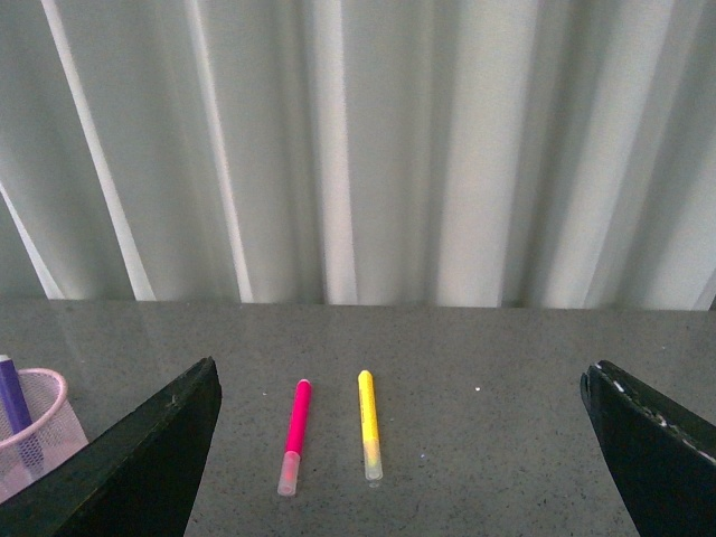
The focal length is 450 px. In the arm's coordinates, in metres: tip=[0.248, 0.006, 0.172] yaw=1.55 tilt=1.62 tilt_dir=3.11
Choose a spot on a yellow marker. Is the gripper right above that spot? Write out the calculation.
Yellow marker: at (369, 420)
Spot straight below the gripper: below the image
Error right in the image ≈ -0.004 m
Error up in the image ≈ 0.254 m
Image right, in the arm's axes = (cos(yaw), sin(yaw)) = (cos(1.55), sin(1.55)) = (0.021, 1.000)
Image up, in the arm's axes = (-sin(yaw), cos(yaw)) = (-1.000, 0.021)
Move = error right × image right + error up × image up = -0.004 × (0.021, 1.000) + 0.254 × (-1.000, 0.021) = (-0.254, 0.001) m
New position = tip + move = (0.248, 0.006) + (-0.254, 0.001) = (-0.006, 0.007) m
Distance to move = √((-0.254)² + 0.001²) = 0.254 m
Lined up (within 0.02 m)? 0.254 ≥ 0.02, so no
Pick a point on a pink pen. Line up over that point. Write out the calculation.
Pink pen: at (299, 414)
Spot straight below the gripper: below the image
Error right in the image ≈ -0.075 m
Error up in the image ≈ 0.259 m
Image right, in the arm's axes = (cos(yaw), sin(yaw)) = (cos(1.55), sin(1.55)) = (0.021, 1.000)
Image up, in the arm's axes = (-sin(yaw), cos(yaw)) = (-1.000, 0.021)
Move = error right × image right + error up × image up = -0.075 × (0.021, 1.000) + 0.259 × (-1.000, 0.021) = (-0.261, -0.070) m
New position = tip + move = (0.248, 0.006) + (-0.261, -0.070) = (-0.013, -0.064) m
Distance to move = √((-0.261)² + (-0.070)²) = 0.270 m
Lined up before moving (within 0.02 m)? 0.270 ≥ 0.02, so no
